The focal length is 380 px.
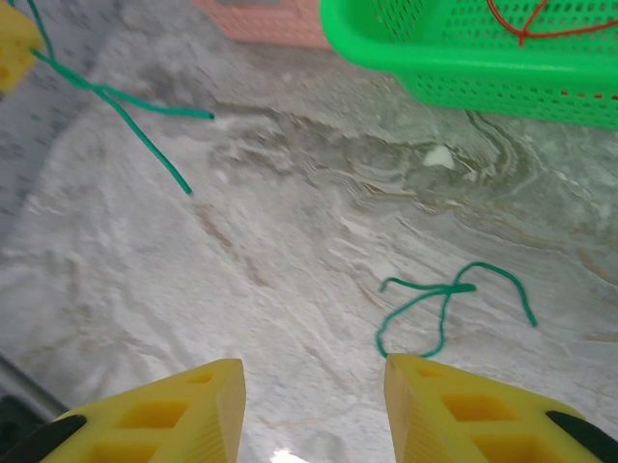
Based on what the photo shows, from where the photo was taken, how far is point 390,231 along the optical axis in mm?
272

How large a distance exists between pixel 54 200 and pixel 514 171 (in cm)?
52.0

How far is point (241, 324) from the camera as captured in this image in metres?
0.301

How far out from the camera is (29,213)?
498mm

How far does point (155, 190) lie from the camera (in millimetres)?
400

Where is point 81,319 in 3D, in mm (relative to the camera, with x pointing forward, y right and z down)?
(386, -236, 91)

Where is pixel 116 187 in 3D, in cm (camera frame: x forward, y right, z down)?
(43.2, -22.3, -5.1)

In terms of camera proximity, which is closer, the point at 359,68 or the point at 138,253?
the point at 359,68

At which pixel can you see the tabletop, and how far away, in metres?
(291, 242), 0.305 metres

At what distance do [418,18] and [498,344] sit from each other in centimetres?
24.9

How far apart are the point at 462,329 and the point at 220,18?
1.183 feet

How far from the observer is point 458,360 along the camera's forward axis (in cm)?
22.7

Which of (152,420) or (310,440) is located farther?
(310,440)

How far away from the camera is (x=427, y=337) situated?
9.40 inches

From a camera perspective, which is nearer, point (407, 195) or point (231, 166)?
point (407, 195)

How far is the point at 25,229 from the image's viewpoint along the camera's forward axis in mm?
490

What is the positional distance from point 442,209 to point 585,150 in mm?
92

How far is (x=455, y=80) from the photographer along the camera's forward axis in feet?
0.730
